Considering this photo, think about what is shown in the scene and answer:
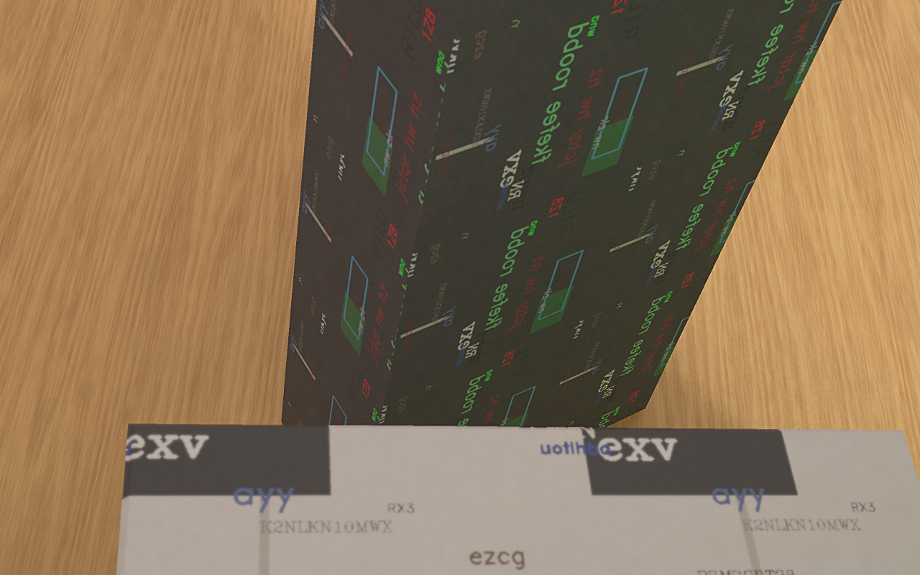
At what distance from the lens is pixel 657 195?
269mm

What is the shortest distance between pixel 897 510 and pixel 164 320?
0.240 meters

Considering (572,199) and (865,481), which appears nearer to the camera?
(865,481)

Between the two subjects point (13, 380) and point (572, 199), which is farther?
point (13, 380)

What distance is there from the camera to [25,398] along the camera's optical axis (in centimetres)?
33.6

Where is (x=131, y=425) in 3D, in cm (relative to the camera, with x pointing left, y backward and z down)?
(3.6, -14.6, 1.5)

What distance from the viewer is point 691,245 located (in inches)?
11.66

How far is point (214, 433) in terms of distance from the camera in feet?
0.481

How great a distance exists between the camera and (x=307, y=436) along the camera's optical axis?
5.83 inches

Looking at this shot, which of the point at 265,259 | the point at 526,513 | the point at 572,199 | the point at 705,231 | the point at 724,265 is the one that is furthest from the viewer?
the point at 724,265

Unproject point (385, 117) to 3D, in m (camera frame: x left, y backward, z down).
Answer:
(0.012, -0.225, -0.028)

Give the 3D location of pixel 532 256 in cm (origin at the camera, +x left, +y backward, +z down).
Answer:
(-1.4, -26.0, -0.6)

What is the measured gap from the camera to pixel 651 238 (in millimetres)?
283

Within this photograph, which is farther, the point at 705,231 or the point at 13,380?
the point at 13,380

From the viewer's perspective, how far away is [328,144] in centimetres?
25.0

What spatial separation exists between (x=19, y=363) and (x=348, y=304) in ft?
0.380

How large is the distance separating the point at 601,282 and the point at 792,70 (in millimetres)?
59

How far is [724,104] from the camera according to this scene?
25.5cm

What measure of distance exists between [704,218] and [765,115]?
30 mm

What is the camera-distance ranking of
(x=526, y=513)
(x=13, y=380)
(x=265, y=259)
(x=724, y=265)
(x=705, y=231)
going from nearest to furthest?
(x=526, y=513), (x=705, y=231), (x=13, y=380), (x=265, y=259), (x=724, y=265)

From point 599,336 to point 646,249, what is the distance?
30mm

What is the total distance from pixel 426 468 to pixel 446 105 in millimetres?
76

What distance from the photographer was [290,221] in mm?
383
